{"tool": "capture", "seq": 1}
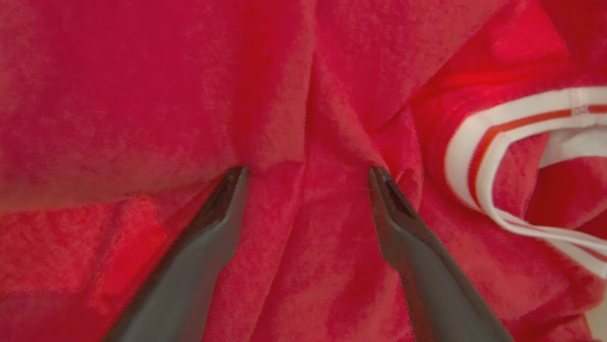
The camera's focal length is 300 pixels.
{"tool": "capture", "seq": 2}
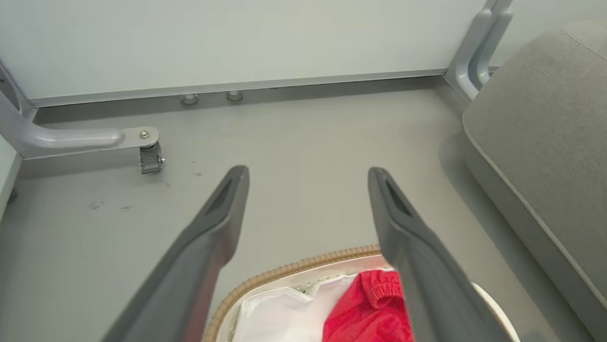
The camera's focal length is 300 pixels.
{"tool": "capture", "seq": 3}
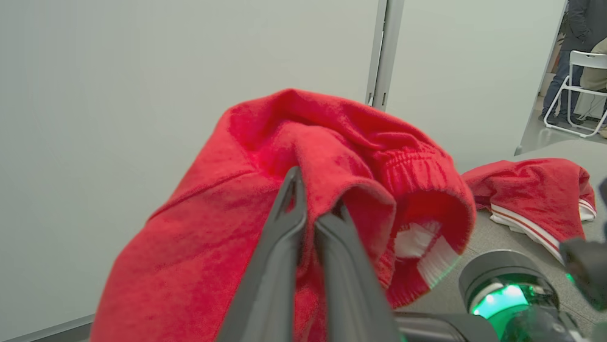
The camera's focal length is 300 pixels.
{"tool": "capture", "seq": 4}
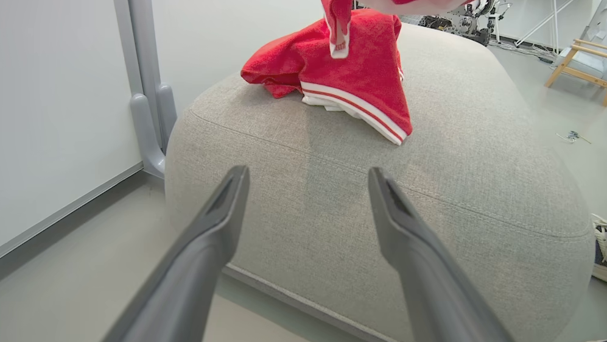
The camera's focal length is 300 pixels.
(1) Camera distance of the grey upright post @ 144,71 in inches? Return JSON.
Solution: {"value_in": 23.6}
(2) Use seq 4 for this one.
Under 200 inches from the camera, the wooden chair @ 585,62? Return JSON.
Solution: {"value": true}
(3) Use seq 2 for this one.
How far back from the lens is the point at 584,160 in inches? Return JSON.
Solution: {"value_in": 14.9}
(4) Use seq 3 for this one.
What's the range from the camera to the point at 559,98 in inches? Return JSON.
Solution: {"value_in": 106.2}
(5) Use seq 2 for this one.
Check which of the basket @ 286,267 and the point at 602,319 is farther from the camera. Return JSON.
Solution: {"value": "point at 602,319"}
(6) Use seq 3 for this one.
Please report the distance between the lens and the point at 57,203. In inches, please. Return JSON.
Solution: {"value_in": 19.2}
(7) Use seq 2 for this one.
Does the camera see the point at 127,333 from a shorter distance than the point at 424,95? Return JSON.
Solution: {"value": true}
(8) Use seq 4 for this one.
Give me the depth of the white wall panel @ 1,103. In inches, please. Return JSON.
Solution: {"value_in": 15.4}
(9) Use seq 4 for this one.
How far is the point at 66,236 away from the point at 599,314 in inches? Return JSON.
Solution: {"value_in": 43.6}
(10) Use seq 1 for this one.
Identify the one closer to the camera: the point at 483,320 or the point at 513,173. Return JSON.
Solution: {"value": "point at 483,320"}
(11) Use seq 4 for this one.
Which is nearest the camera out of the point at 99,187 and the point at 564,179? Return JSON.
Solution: {"value": "point at 564,179"}
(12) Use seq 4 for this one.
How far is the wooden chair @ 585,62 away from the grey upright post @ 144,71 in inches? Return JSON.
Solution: {"value_in": 143.7}
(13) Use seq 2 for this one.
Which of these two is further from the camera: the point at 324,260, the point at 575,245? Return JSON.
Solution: {"value": "point at 575,245"}
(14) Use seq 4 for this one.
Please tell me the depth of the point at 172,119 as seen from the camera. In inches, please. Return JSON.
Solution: {"value_in": 27.4}
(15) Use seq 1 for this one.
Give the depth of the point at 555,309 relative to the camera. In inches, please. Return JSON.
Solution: {"value_in": 5.0}
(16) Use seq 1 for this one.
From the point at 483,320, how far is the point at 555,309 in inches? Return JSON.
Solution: {"value_in": 4.1}
